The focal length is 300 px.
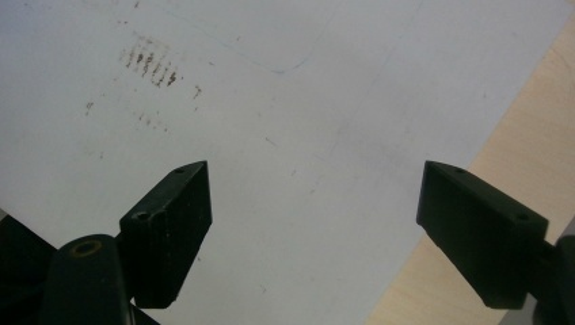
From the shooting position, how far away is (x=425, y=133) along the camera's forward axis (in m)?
0.293

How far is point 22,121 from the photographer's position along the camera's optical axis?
1.129 feet

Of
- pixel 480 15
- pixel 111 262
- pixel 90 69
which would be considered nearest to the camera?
pixel 111 262

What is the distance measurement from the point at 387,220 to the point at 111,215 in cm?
30.0

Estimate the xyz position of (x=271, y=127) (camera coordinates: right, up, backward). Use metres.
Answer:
(-0.016, 0.036, -0.310)

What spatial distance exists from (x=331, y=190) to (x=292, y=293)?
0.115 m

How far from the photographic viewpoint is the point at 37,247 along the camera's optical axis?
18.71 inches

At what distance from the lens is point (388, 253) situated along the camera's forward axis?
0.971 ft

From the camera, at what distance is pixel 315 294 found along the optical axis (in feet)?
0.996

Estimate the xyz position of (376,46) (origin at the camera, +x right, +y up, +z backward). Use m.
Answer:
(0.091, 0.118, -0.299)

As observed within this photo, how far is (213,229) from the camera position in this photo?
0.317m

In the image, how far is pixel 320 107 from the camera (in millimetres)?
304

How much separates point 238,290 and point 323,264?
0.313 feet

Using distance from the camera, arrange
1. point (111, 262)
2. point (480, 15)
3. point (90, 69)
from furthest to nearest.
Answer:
point (90, 69) → point (480, 15) → point (111, 262)

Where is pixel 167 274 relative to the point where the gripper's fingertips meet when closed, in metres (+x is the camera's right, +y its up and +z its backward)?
(-0.039, -0.022, 0.039)

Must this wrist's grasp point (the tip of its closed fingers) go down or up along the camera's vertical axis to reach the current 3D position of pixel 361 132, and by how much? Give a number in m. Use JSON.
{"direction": "up", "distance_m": 0.037}

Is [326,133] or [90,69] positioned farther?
[90,69]

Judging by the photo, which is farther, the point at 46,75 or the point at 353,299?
the point at 46,75

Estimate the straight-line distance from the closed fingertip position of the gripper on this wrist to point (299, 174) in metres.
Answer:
0.194

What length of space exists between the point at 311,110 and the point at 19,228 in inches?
20.68

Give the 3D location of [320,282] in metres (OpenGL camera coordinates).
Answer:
(0.035, -0.124, -0.303)

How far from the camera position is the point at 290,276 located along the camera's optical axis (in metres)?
0.307

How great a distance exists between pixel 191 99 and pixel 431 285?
322 mm

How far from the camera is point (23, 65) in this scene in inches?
13.54

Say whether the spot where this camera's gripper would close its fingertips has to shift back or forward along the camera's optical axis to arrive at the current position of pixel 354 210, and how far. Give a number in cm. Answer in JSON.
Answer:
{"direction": "forward", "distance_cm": 18.8}

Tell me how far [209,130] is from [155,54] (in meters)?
0.106

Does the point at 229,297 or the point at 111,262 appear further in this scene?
the point at 229,297
